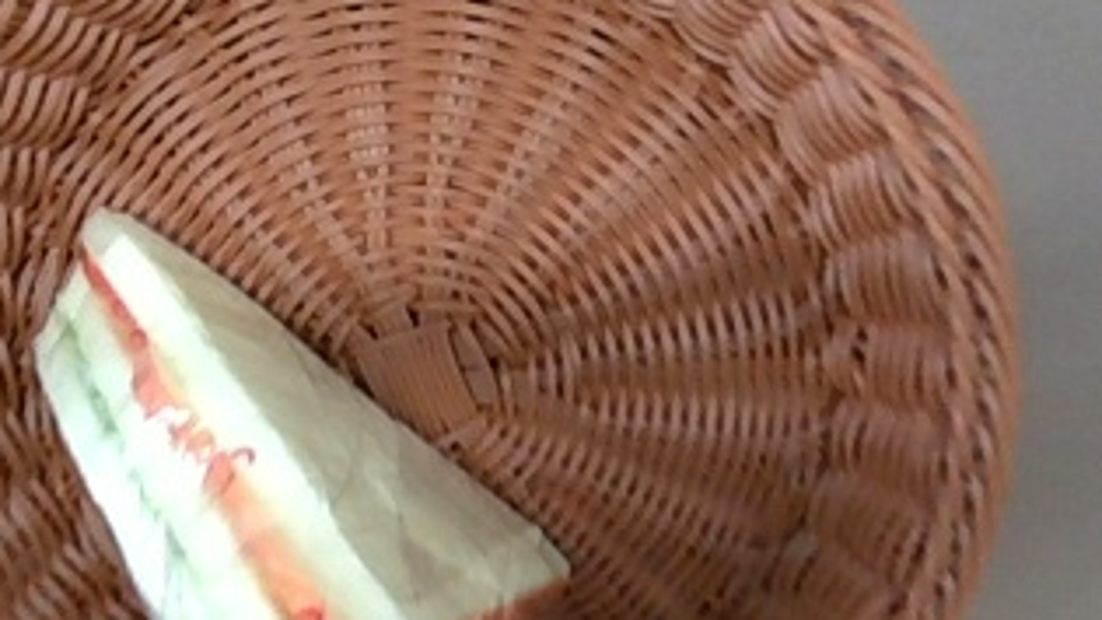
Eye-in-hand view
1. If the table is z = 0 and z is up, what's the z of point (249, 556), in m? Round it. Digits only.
0.11
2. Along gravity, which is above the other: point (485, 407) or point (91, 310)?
point (91, 310)
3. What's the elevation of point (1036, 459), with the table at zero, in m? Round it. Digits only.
0.00
